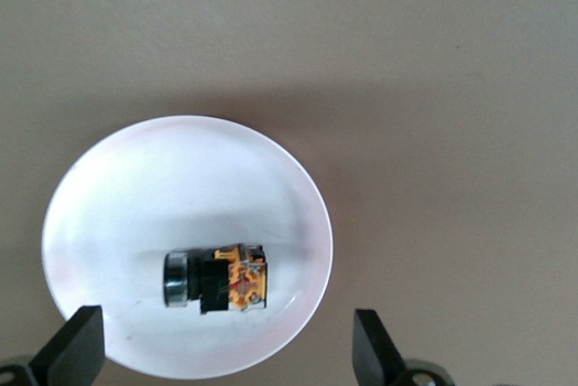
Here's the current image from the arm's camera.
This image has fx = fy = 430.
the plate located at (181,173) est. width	18.4 centimetres
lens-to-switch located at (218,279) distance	26.6 centimetres
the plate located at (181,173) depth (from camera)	27.5 centimetres
